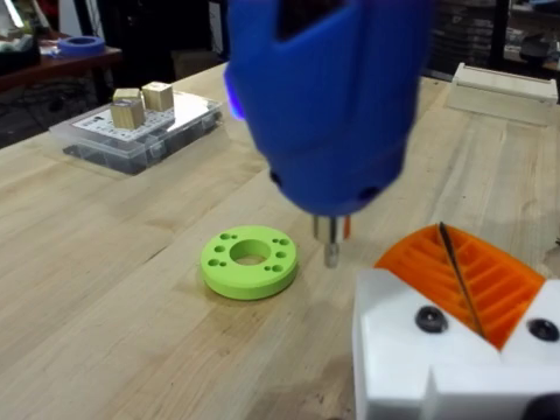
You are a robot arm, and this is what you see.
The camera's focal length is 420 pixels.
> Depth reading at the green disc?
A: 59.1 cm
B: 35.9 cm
B
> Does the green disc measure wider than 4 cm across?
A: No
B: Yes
B
